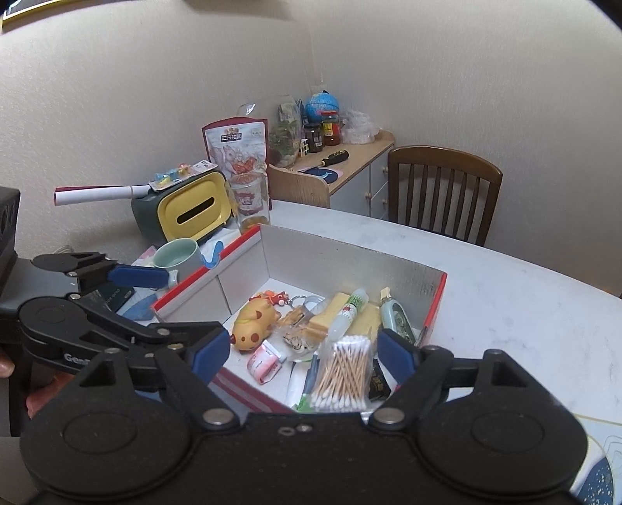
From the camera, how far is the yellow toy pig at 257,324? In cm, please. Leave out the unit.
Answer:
36.2
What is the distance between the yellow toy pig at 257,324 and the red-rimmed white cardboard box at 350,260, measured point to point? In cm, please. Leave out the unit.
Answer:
14.6
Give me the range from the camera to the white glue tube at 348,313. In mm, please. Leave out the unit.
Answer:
292
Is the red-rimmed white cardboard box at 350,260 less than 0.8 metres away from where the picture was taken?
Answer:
Yes.
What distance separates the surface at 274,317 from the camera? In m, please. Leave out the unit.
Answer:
0.384
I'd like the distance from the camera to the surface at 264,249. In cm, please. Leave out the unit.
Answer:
45.9
